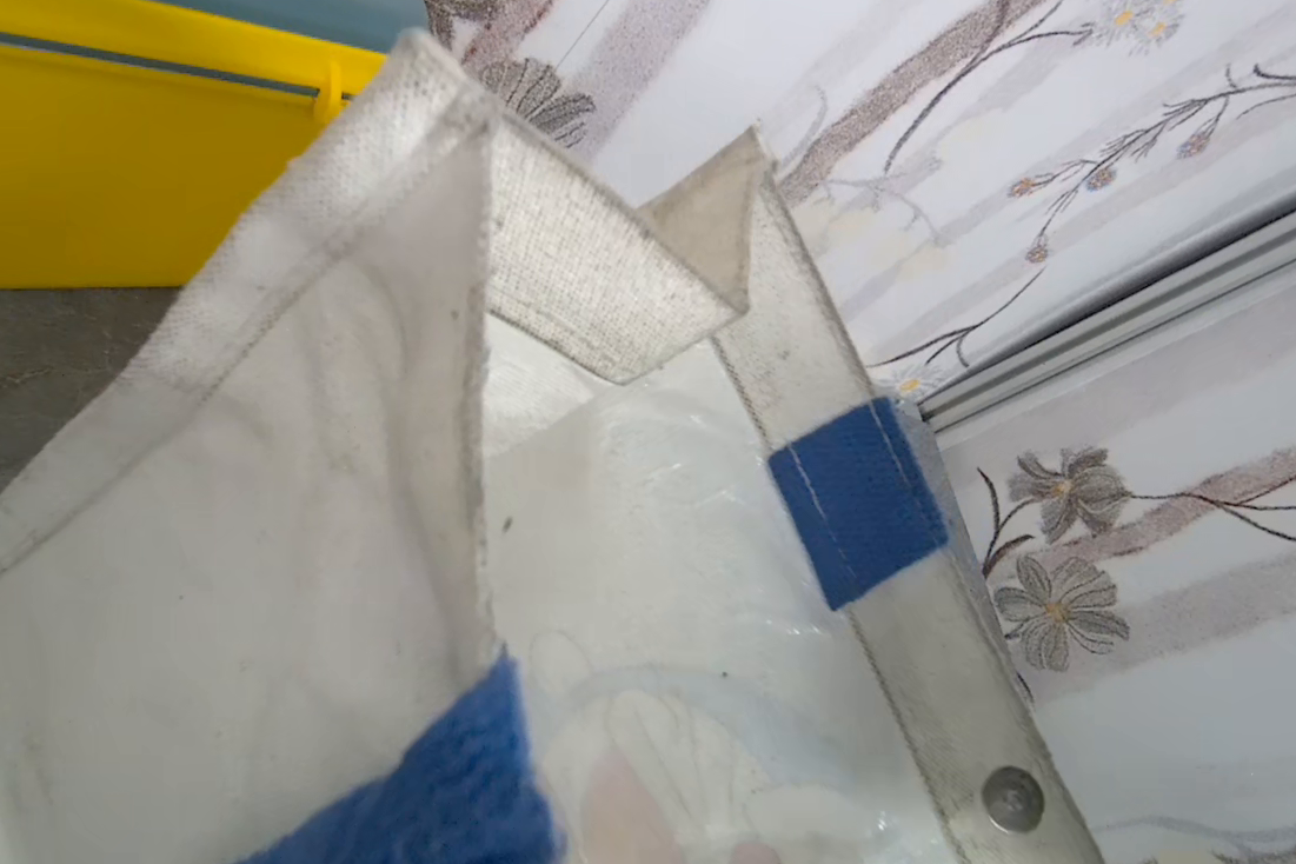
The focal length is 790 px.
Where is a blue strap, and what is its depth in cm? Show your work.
Position in the image: (851, 482)
Opposite edges: (824, 424), (892, 574)
Apparent span = sqrt((892 - 824)**2 + (574 - 424)**2) = 165 px
Physical span ~ 4.3 cm
Distance from the camera = focal length * physical span / apparent span = 790 * 4.3 / 165 = 20.6 cm
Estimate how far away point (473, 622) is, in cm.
9.3
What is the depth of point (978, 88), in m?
0.54
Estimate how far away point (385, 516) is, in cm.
10.7
